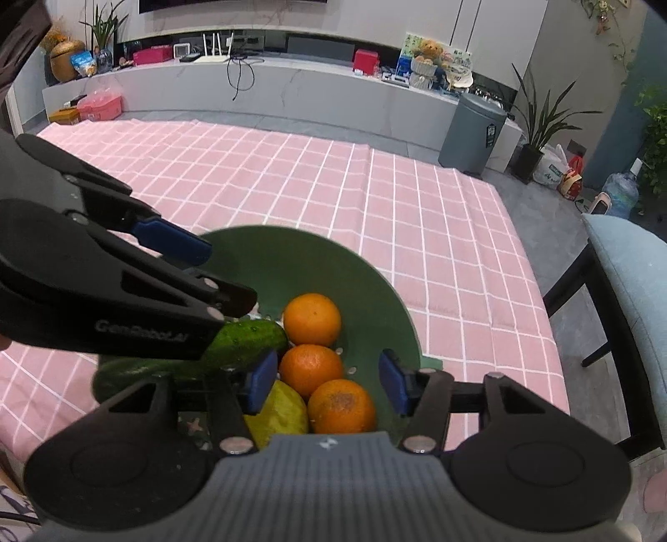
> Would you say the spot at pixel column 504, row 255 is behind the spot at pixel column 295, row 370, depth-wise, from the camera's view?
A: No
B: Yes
B: Yes
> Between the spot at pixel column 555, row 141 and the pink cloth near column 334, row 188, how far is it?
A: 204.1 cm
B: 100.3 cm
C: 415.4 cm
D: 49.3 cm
A: 204.1 cm
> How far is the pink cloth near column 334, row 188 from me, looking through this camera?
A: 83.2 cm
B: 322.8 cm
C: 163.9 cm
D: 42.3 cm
D: 42.3 cm
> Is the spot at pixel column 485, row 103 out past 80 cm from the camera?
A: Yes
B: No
A: Yes
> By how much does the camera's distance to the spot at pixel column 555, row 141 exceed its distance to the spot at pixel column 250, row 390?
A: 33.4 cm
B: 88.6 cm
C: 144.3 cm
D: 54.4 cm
C: 144.3 cm
